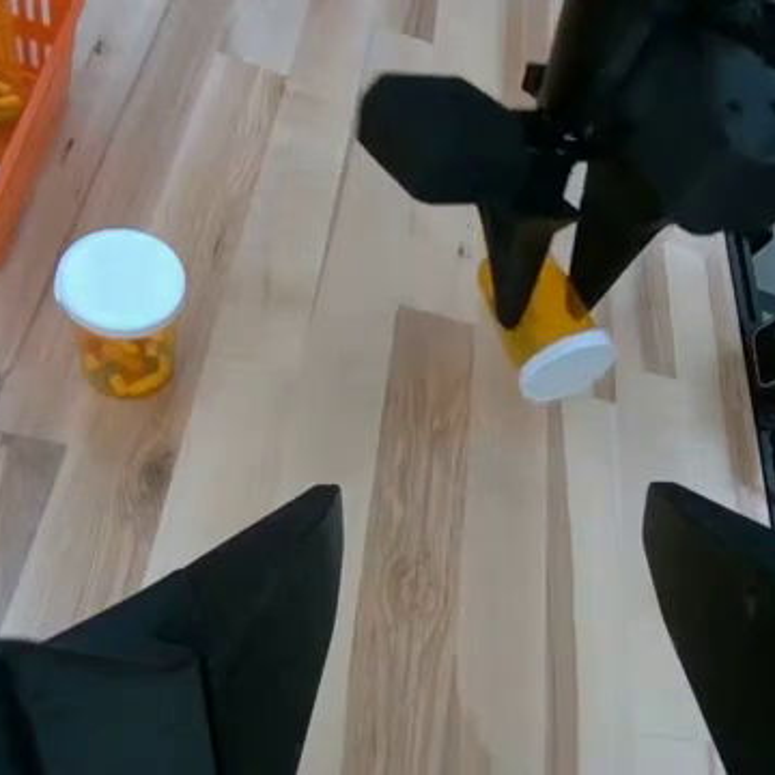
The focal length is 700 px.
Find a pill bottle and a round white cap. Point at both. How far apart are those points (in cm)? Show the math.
Pill bottle: pixel (119, 276), depth ~ 25.8 cm
Round white cap: pixel (573, 362), depth ~ 31.4 cm
Offset in the image plane ~ 18.2 cm
Depth offset = 31.4 - 25.8 = 5.6 cm
Distance = sqrt(offset in the image plane**2 + depth offset**2) = sqrt(18.2**2 + 5.6**2) = 19.0 cm
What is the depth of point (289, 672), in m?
0.08
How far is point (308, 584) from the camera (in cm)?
8.6
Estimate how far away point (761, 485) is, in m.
0.41
